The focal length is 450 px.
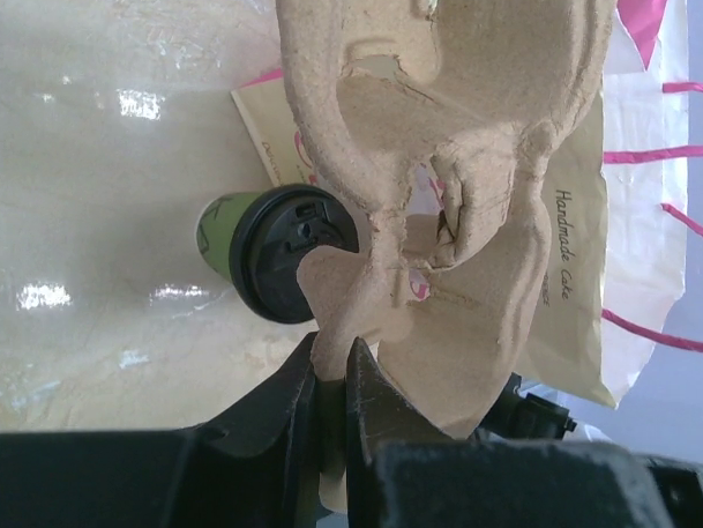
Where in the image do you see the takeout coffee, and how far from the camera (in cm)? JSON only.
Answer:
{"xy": [288, 251], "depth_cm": 27.1}

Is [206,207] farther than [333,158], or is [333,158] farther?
[206,207]

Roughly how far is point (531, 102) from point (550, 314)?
0.15m

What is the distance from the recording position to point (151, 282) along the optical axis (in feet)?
1.11

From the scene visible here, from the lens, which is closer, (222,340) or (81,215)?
(81,215)

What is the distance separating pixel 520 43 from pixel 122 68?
27.6cm

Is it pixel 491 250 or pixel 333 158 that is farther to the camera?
pixel 491 250

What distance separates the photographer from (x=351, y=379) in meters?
0.10

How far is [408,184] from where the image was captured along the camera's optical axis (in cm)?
10.3

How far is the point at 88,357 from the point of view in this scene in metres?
0.32

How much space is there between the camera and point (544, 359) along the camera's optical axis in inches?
10.27

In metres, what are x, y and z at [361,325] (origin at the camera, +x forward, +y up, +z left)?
(0.123, -0.017, -0.003)

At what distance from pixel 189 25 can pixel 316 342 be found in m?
0.29

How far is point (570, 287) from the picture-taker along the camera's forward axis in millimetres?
222

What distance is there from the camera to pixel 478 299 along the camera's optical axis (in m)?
0.15

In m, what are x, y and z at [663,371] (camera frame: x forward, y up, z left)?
(0.728, -0.179, -0.519)

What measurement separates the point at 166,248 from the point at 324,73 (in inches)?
11.44

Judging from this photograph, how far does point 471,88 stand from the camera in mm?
123
